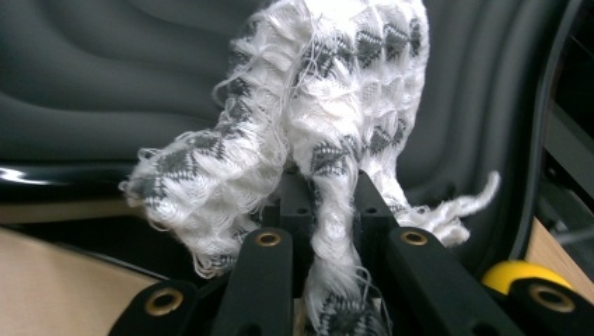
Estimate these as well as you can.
pixel <558, 153>/pixel <341, 284> closer to camera: Pixel <341, 284>
pixel <335, 164>/pixel <55, 240> closer to camera: Pixel <335, 164>
pixel <254, 121> depth: 92 mm
measured depth of pixel <355, 230>: 81 mm
